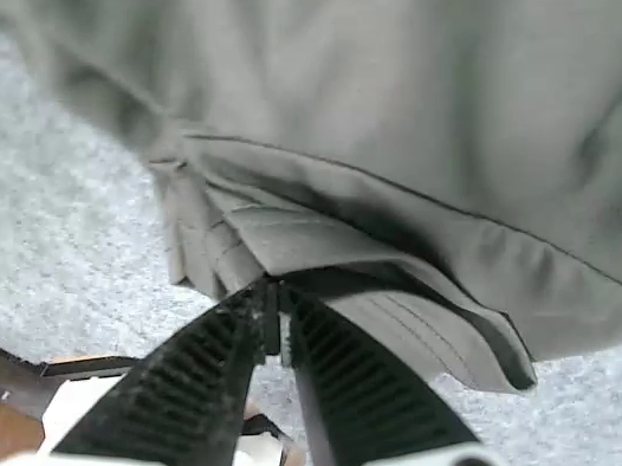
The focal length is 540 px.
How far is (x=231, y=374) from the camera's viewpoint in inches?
4.05

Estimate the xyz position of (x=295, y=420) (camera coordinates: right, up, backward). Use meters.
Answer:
(-0.006, -0.076, -0.220)

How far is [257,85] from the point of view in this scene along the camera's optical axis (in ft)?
0.417

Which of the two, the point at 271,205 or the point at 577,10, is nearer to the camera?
the point at 577,10

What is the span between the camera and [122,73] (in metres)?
0.130

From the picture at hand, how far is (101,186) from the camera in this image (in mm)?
162

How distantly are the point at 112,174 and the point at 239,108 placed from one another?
0.167 ft

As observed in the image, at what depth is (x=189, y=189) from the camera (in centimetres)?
15.0

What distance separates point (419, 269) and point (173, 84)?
0.081m

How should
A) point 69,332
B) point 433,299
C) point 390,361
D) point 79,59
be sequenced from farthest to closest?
point 69,332, point 433,299, point 79,59, point 390,361

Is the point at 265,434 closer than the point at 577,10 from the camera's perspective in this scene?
No

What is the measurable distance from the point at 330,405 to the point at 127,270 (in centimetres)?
11.2

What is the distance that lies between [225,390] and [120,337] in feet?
0.401

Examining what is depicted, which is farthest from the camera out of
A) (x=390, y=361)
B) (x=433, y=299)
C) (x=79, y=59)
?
(x=433, y=299)

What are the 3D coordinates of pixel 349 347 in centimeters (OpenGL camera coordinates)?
(0.8, -2.3, -10.9)

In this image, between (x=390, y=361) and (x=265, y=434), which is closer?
(x=390, y=361)

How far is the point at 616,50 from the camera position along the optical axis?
0.361 feet

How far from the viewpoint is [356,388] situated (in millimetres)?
98

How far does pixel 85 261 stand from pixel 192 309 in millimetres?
39

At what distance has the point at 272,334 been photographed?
5.01 inches

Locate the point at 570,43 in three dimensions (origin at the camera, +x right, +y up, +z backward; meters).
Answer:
(0.053, 0.039, -0.110)

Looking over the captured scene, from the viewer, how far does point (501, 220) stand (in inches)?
5.51

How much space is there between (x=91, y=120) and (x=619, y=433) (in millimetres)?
209
